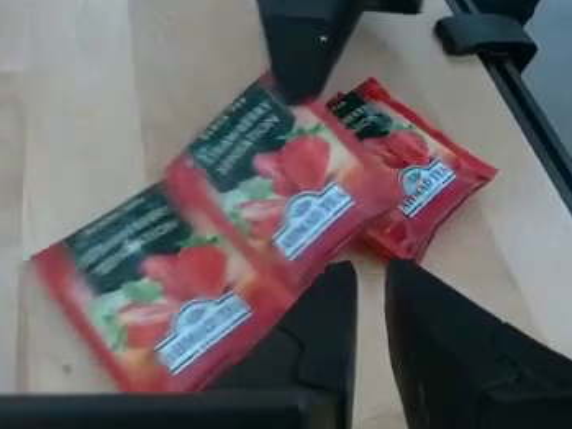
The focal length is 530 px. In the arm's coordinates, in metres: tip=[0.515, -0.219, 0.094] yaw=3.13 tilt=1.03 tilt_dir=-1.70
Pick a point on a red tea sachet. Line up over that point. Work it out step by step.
Red tea sachet: at (171, 305)
Going straight down, the gripper lands at: (298, 398)
Offset right in the picture ≈ -0.046 m
Offset up in the picture ≈ 0.028 m
Picture right, in the arm's axes = (cos(yaw), sin(yaw)) = (cos(3.13), sin(3.13)) = (-1.000, 0.012)
Picture up, in the arm's axes = (-sin(yaw), cos(yaw)) = (-0.012, -1.000)
Move = offset right × picture right + offset up × picture up = -0.046 × (-1.000, 0.012) + 0.028 × (-0.012, -1.000) = (0.046, -0.029) m
Goal = tip + move = (0.515, -0.219) + (0.046, -0.029) = (0.561, -0.248) m
Distance to move = √(0.046² + (-0.029)²) = 0.054 m
Lined up to begin with (within 0.02 m)? 0.054 ≥ 0.02, so no
